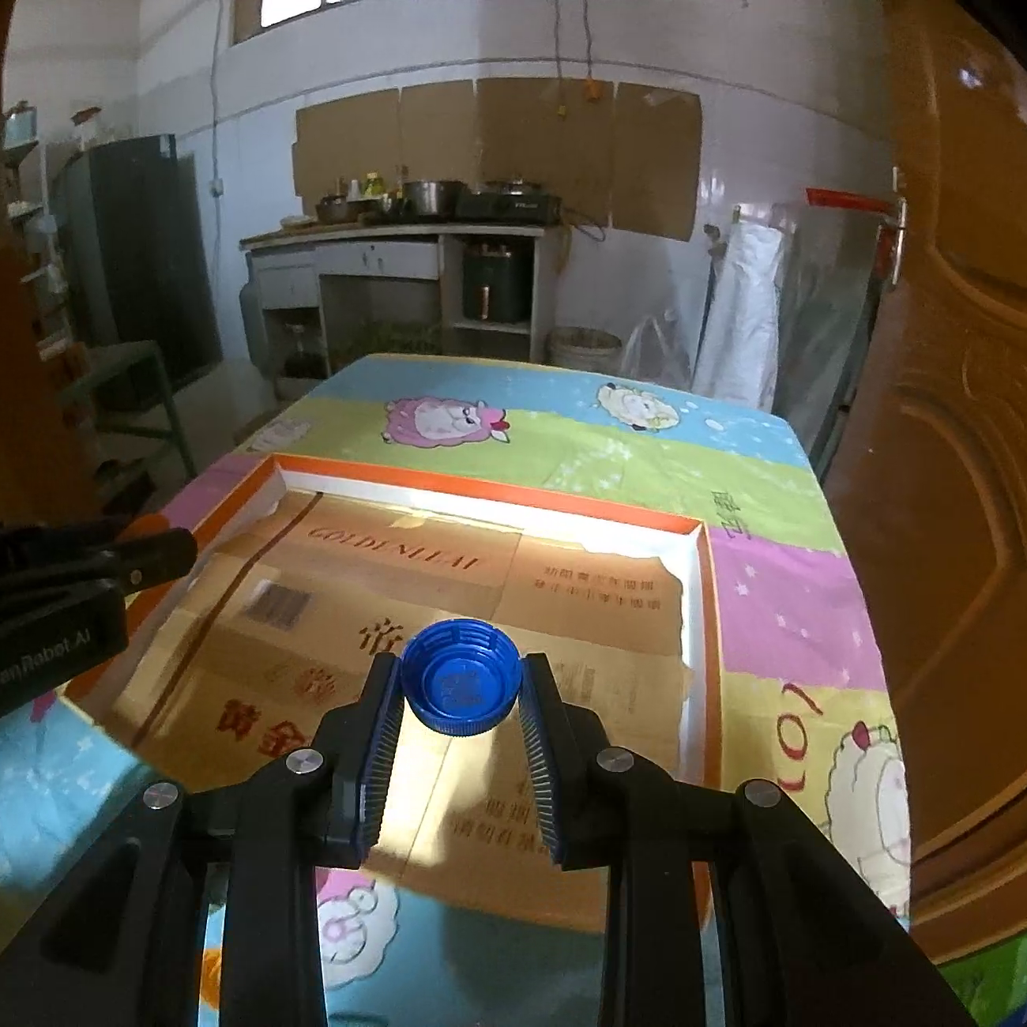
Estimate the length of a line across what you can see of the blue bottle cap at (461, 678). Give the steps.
Actual span ≈ 3.0 cm
Opposite edges: (461, 618), (461, 736)
Span in the image = 736 - 618 = 118 px
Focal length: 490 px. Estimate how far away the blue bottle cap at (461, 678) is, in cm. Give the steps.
Depth = focal length × actual span / span in the image = 490 × 3.0 / 118 = 12.5 cm
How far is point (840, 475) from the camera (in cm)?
81.2
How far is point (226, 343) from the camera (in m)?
2.52
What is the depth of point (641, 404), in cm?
47.1
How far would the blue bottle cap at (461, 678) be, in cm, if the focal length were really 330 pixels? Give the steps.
Depth = focal length × actual span / span in the image = 330 × 3.0 / 118 = 8.4 cm
